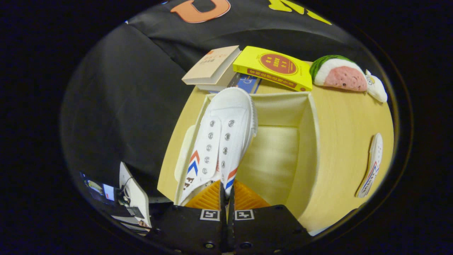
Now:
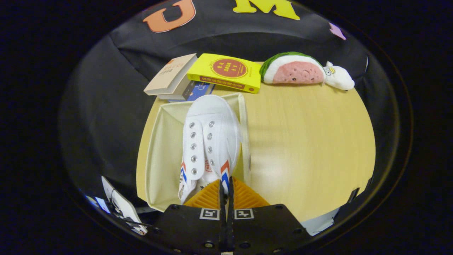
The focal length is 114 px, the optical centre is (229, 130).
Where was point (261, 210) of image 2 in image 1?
on the gripper
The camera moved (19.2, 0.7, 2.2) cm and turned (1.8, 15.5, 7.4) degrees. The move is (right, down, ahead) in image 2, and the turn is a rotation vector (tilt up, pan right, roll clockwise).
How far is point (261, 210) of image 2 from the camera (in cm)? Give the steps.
Match in image 1: it moves with the camera, so can't triangulate
Depth ≈ 6.0 cm
